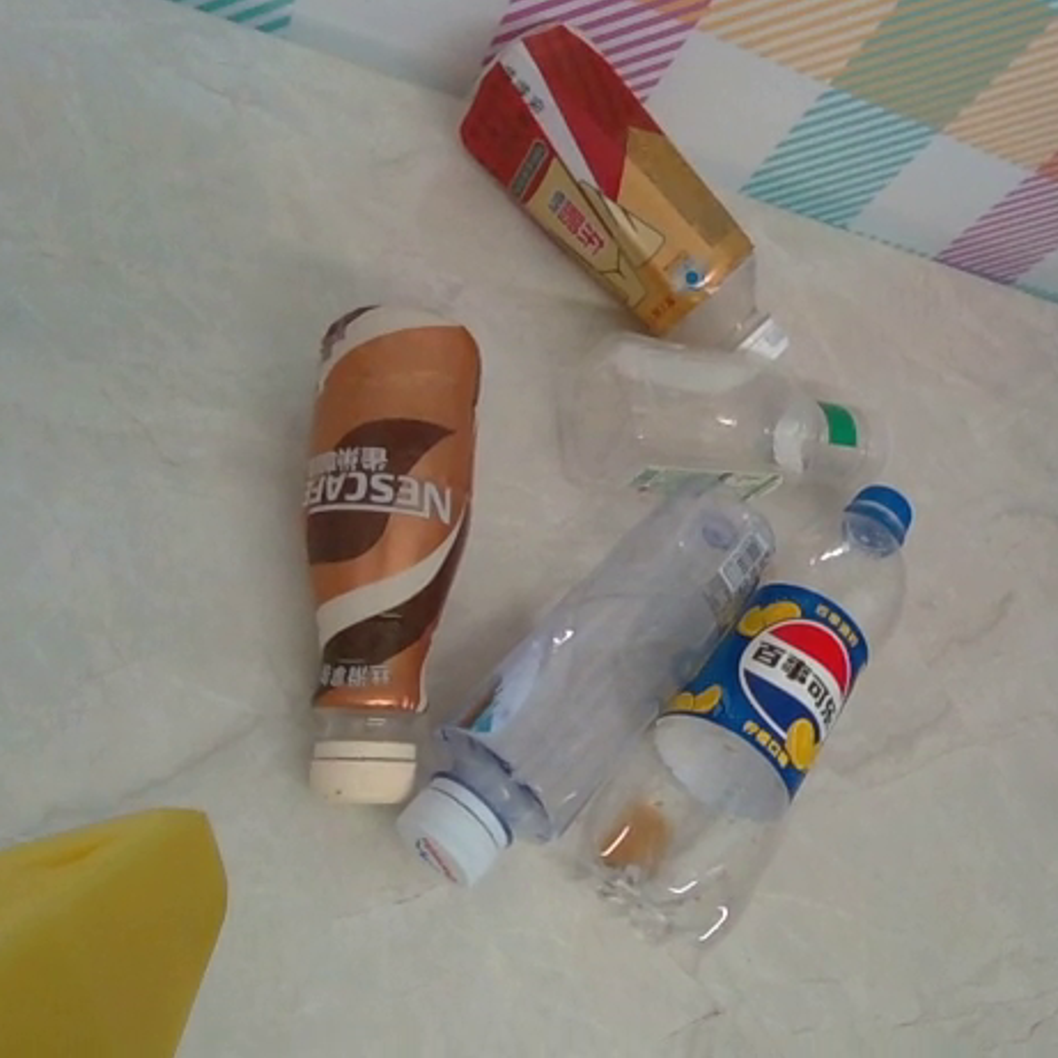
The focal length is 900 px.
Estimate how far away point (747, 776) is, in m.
0.326
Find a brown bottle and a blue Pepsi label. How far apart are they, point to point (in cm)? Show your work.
Brown bottle: pixel (389, 487), depth ~ 28.9 cm
Blue Pepsi label: pixel (776, 682), depth ~ 33.5 cm
Difference in the image plane ~ 14.8 cm
Depth difference = 33.5 - 28.9 = 4.6 cm
Distance = sqrt(difference in the image plane**2 + depth difference**2) = sqrt(14.8**2 + 4.6**2) = 15.5 cm
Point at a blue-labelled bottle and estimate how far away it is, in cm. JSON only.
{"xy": [680, 834], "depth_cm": 35.6}
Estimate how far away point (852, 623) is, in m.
0.366
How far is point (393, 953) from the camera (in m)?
0.287
